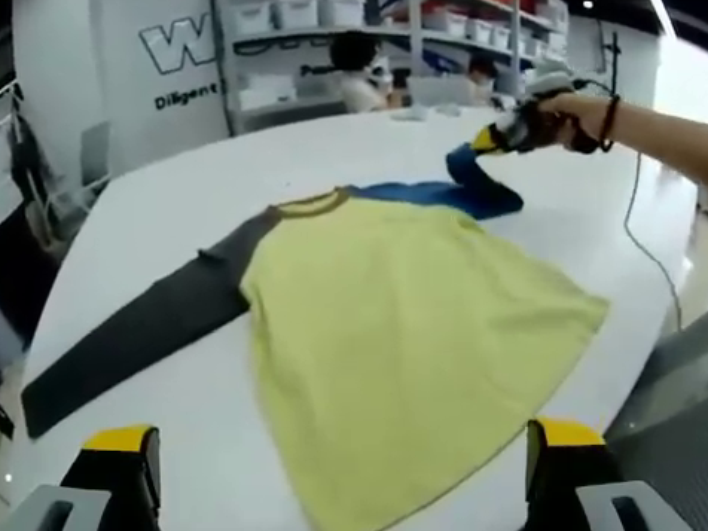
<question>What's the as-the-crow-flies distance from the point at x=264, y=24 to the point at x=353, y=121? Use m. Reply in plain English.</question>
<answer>They're about 1.375 m apart.</answer>
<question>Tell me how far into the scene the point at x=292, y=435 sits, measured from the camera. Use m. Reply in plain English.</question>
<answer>Depth: 0.203 m.</answer>
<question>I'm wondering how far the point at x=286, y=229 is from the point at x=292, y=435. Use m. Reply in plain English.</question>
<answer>Estimated: 0.284 m.</answer>
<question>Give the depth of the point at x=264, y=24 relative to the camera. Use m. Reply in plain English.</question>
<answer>About 1.598 m.</answer>
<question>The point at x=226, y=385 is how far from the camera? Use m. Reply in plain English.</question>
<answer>Roughly 0.236 m.</answer>
